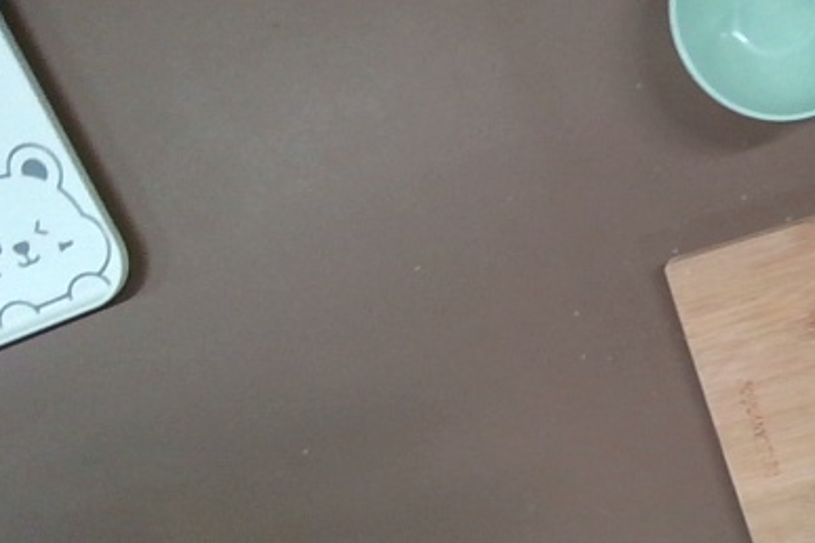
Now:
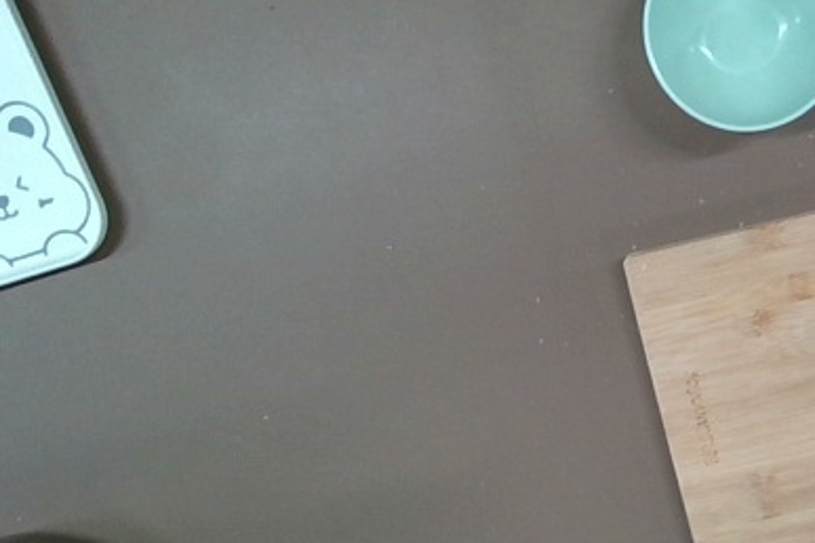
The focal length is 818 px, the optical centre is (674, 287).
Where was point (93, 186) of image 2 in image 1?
[111, 225]
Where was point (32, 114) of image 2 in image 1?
[44, 155]
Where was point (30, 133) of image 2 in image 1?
[44, 175]
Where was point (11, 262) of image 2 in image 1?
[38, 308]
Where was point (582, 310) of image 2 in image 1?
[624, 321]
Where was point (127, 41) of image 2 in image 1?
[132, 71]
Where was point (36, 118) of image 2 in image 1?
[49, 160]
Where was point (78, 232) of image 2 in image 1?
[101, 274]
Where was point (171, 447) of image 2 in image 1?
[212, 487]
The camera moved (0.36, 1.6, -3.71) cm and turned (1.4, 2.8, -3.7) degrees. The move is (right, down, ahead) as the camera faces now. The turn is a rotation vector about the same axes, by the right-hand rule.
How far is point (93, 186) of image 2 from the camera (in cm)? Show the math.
Same point in image 1: (111, 225)
Lens distortion: too large to triangulate
Estimated depth ≈ 54.2 cm
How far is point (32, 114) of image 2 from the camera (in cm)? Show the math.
Same point in image 1: (44, 155)
Lens distortion: too large to triangulate
Estimated depth ≈ 53.5 cm
